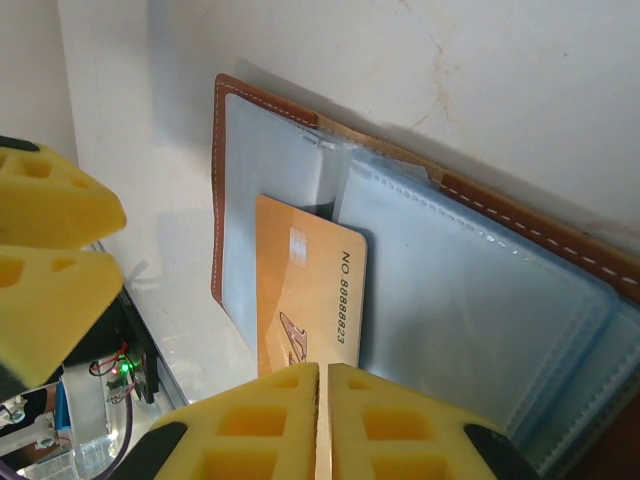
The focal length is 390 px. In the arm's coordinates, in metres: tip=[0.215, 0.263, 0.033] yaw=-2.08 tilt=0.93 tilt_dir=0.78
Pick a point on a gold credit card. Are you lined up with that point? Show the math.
Gold credit card: at (305, 290)
Going straight down, the gripper lands at: (366, 361)
Offset right in the image: about -0.021 m
Offset up in the image: about 0.015 m
Image right, in the arm's axes = (cos(yaw), sin(yaw)) = (cos(-2.08), sin(-2.08)) = (-0.487, -0.873)
Image up, in the arm's axes = (-sin(yaw), cos(yaw)) = (0.873, -0.487)
Move = offset right * image right + offset up * image up = -0.021 * (-0.487, -0.873) + 0.015 * (0.873, -0.487) = (0.023, 0.011) m
Target = tip + move = (0.215, 0.263) + (0.023, 0.011) = (0.238, 0.274) m
Length of the move = sqrt(0.023^2 + 0.011^2) = 0.025 m
Lined up (within 0.02 m)? 0.025 >= 0.02, so no
